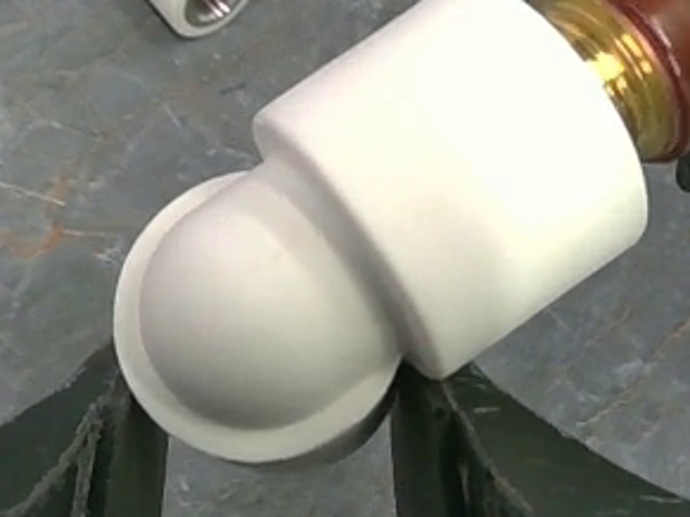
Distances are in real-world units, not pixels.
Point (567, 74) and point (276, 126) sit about 32mm from each other.
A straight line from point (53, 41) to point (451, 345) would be 258mm long.
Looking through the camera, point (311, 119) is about 101mm away.
